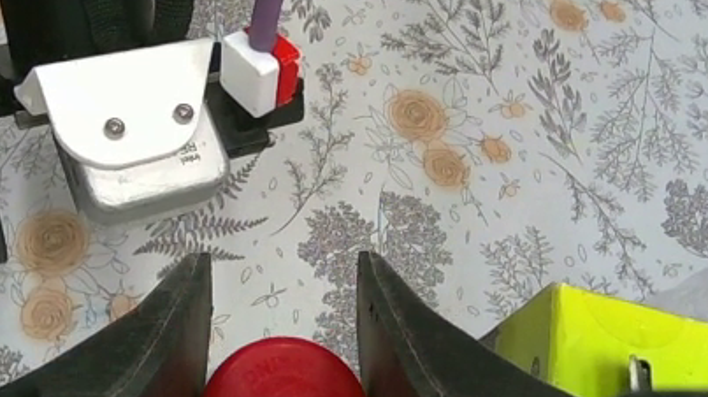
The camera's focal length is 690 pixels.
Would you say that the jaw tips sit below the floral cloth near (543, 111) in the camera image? yes
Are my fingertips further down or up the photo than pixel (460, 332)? up
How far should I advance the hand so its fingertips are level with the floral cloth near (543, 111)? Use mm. 258 millimetres
